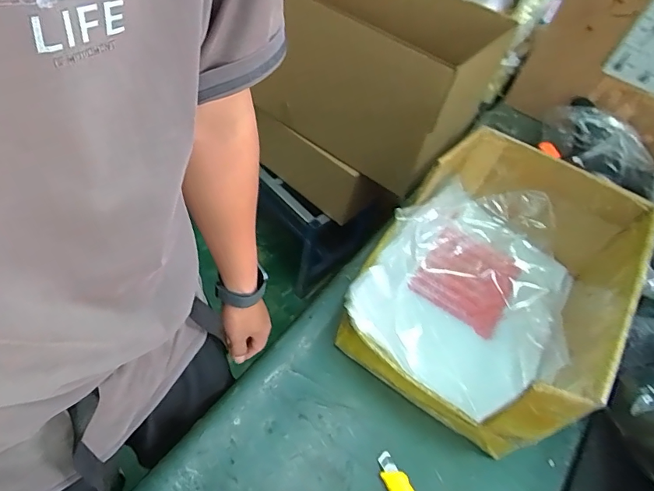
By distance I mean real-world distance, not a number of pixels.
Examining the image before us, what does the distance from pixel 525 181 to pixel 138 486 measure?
80.3 centimetres

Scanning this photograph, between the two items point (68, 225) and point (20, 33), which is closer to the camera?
point (20, 33)

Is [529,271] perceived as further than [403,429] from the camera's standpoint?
Yes

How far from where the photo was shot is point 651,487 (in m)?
0.620

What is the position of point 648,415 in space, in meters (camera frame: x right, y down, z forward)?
(0.447, 0.237, 0.652)

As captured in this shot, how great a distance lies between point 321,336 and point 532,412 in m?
0.319

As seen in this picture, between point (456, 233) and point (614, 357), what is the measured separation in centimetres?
35.1

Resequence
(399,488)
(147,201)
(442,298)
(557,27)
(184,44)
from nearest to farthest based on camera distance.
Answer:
(184,44) < (147,201) < (399,488) < (442,298) < (557,27)

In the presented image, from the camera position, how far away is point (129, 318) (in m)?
0.318

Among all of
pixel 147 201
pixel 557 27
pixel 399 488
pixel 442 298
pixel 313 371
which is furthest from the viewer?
pixel 557 27

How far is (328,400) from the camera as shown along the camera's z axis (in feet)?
2.187

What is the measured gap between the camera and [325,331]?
2.395 ft

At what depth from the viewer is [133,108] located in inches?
8.44

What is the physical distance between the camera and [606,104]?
1.062 meters

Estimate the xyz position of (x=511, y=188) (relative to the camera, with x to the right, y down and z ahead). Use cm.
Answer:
(32.5, -10.1, 80.7)

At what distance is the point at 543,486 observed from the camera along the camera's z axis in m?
0.650

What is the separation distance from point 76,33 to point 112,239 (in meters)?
0.121

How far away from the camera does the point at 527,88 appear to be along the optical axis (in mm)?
1153

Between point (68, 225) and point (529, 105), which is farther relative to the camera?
point (529, 105)

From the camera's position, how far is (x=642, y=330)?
0.685 meters

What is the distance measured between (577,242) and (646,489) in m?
0.419

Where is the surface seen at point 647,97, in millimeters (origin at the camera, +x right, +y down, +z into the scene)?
(667, -308, 975)

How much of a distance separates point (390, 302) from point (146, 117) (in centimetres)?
54.2
